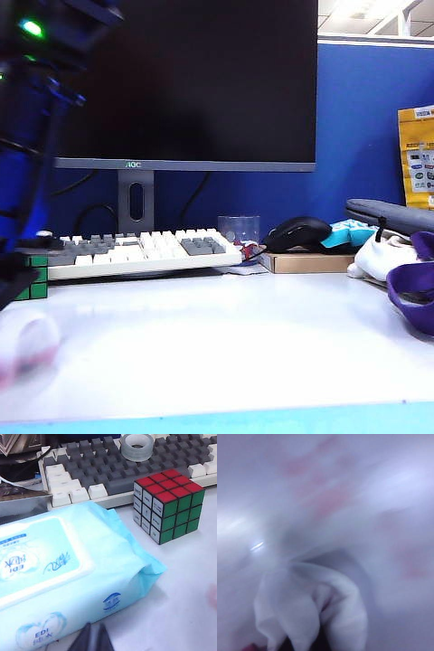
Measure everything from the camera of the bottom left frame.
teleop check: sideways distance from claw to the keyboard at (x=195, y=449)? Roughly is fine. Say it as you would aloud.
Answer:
right by twelve centimetres
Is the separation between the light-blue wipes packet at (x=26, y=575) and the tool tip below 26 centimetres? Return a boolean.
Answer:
true
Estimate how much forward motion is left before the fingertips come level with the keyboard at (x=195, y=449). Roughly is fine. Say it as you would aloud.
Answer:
thirty-five centimetres
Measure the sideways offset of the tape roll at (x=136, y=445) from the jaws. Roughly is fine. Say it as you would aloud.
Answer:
right by three centimetres
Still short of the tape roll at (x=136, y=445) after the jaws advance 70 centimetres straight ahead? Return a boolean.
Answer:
false
